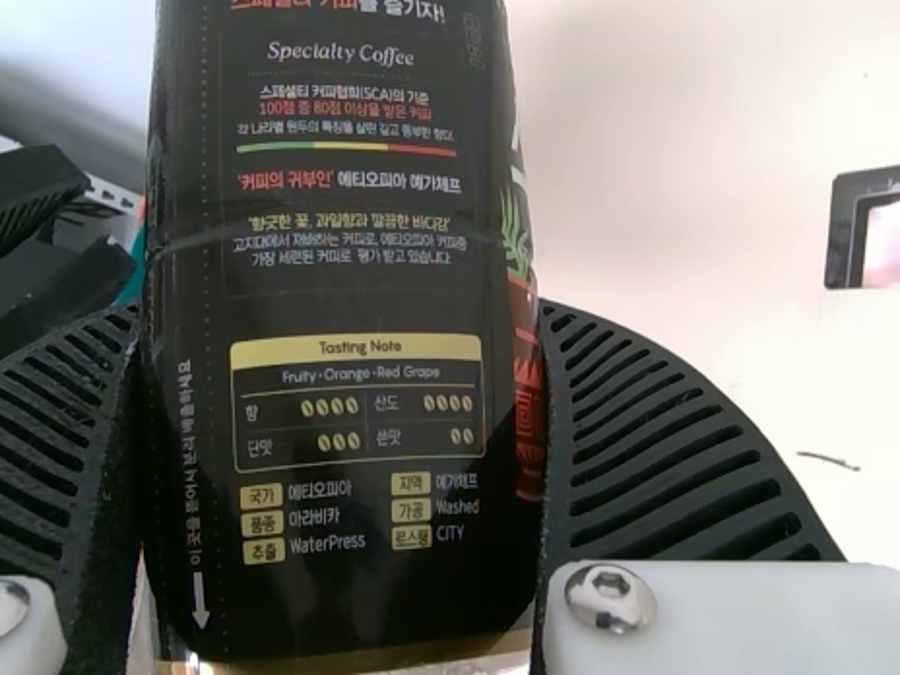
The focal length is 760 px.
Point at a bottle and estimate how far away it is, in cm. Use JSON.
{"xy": [346, 414], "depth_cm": 9.1}
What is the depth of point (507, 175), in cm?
10.7
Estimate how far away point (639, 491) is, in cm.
8.2
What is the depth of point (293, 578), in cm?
8.7
